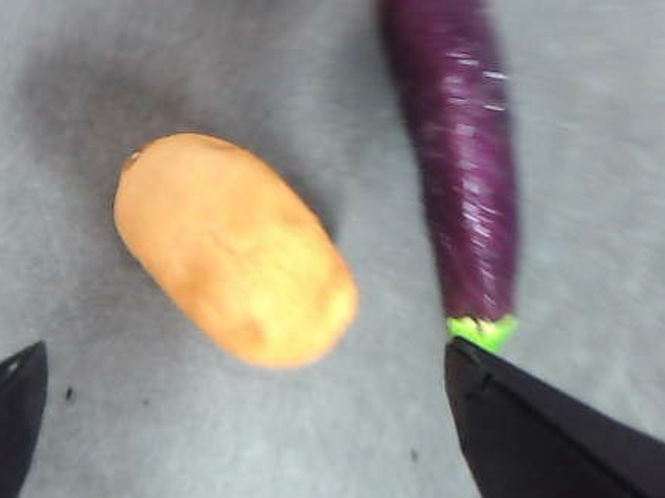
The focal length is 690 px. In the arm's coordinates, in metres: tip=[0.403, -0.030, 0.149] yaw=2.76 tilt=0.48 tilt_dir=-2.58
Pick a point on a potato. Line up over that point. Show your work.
Potato: pixel (235, 247)
Going straight down, the gripper lands at: (143, 299)
Error right in the picture ≈ 0.021 m
Error up in the picture ≈ 0.020 m
Picture right, in the arm's axes = (cos(yaw), sin(yaw)) = (cos(2.76), sin(2.76)) = (-0.928, 0.372)
Picture up, in the arm's axes = (-sin(yaw), cos(yaw)) = (-0.372, -0.928)
Move = error right × picture right + error up × picture up = 0.021 × (-0.928, 0.372) + 0.020 × (-0.372, -0.928) = (-0.027, -0.011) m
Target = tip + move = (0.403, -0.030) + (-0.027, -0.011) = (0.376, -0.041) m
Distance to move = √((-0.027)² + (-0.011)²) = 0.029 m
Lined up already (within 0.02 m)? 0.029 ≥ 0.02, so no
